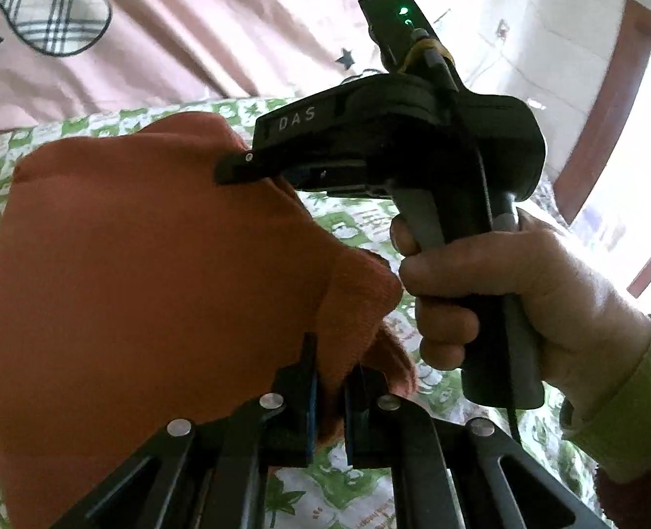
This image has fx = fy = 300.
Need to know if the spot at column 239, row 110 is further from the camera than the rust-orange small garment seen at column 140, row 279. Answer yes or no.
yes
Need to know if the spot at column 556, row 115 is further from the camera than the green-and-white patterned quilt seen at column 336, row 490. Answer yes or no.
yes
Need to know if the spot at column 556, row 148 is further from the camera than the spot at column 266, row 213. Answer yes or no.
yes
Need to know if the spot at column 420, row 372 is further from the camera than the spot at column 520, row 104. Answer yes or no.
yes
